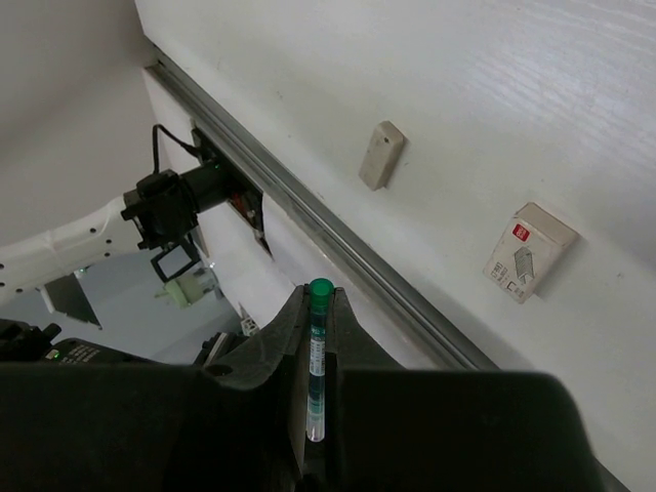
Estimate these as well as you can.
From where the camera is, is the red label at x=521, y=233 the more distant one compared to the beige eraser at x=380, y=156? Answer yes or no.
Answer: No.
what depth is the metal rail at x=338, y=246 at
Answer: 438 millimetres.
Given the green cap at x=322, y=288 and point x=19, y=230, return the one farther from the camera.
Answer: Point x=19, y=230.
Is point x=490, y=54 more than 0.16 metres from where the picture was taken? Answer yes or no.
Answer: Yes.
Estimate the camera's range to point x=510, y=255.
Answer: 229 millimetres.
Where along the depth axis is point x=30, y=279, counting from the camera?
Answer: 468 millimetres.
